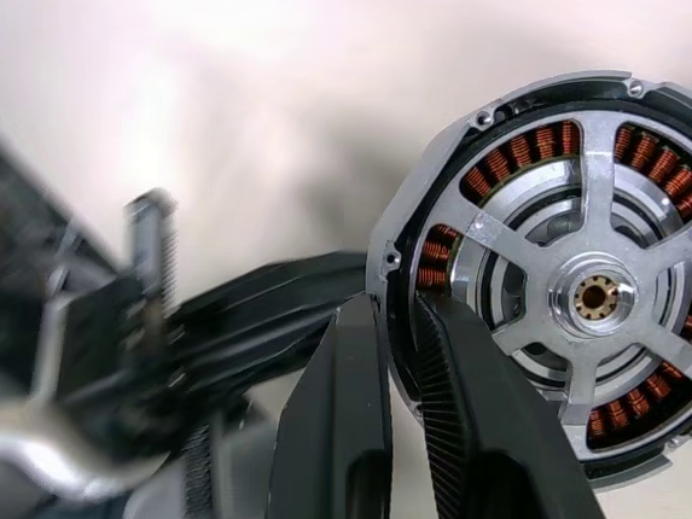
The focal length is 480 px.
Q: How far from the camera would you say the round motor housing seen at x=586, y=292 is?
A: Approximately 9.3 centimetres
Q: Is point x=574, y=360 nearer the camera than point x=455, y=513 is? (yes/no)
A: No
Q: What is the Euclidean distance between the round motor housing seen at x=586, y=292 and point x=501, y=237?
A: Approximately 1.9 centimetres
Q: How far is point x=467, y=200 from where the picture was taken?
A: Approximately 9.6 centimetres
